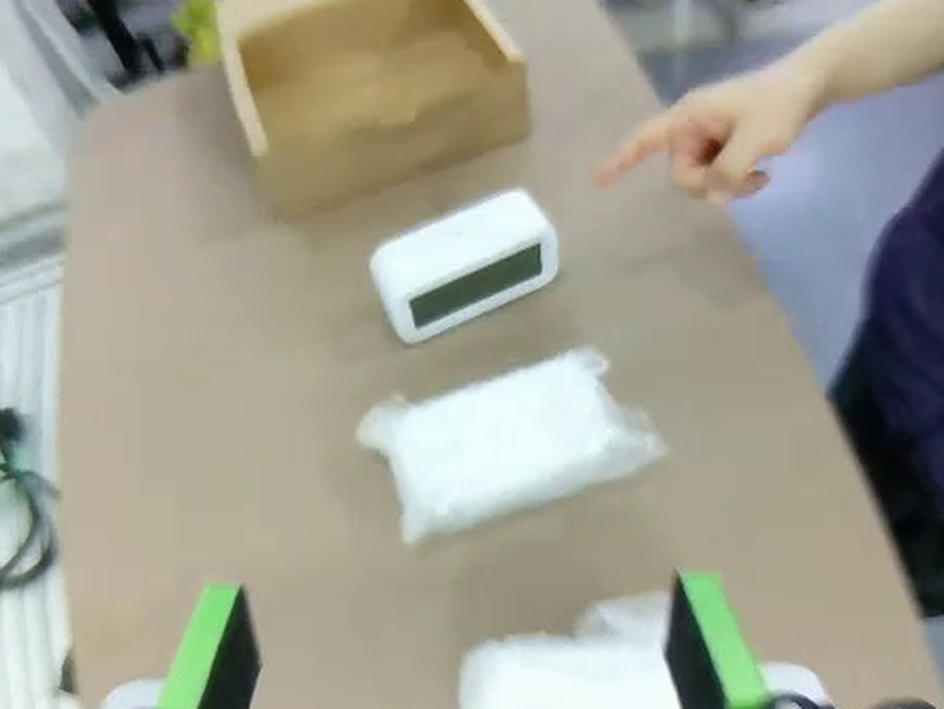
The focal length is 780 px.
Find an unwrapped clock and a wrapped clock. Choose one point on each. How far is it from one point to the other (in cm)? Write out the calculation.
Unwrapped clock: pixel (464, 265), depth ~ 54.6 cm
Wrapped clock: pixel (507, 440), depth ~ 50.0 cm
Offset across the image ~ 12.2 cm
Depth offset = 54.6 - 50.0 = 4.6 cm
Straight-line distance = sqrt(offset across the image**2 + depth offset**2) = sqrt(12.2**2 + 4.6**2) = 13.0 cm
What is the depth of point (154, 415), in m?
0.599
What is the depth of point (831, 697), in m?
0.443
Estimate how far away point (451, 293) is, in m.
0.564
